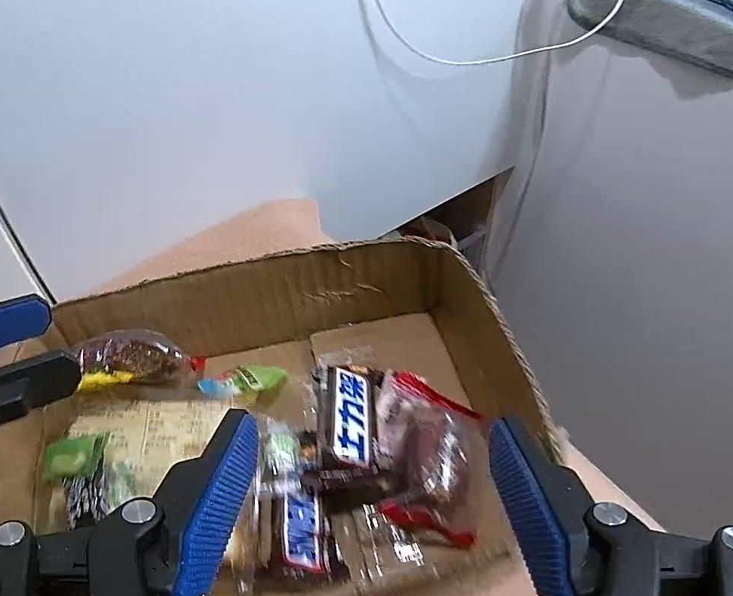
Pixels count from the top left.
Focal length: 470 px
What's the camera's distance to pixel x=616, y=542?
0.065 m
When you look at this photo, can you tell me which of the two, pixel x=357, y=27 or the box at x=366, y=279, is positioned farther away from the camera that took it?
pixel x=357, y=27
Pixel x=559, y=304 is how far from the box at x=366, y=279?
0.549 m
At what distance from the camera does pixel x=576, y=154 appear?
0.570 m
